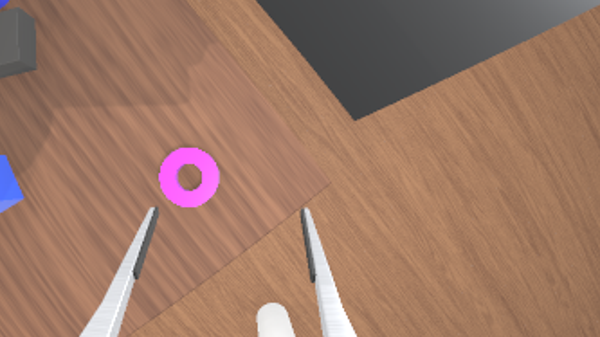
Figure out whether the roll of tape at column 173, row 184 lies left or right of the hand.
left
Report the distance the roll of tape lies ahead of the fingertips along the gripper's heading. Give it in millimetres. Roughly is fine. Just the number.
258
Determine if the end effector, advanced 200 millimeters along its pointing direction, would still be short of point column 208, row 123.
Yes.
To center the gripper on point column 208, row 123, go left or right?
left
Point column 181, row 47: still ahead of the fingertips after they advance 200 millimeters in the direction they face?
Yes.
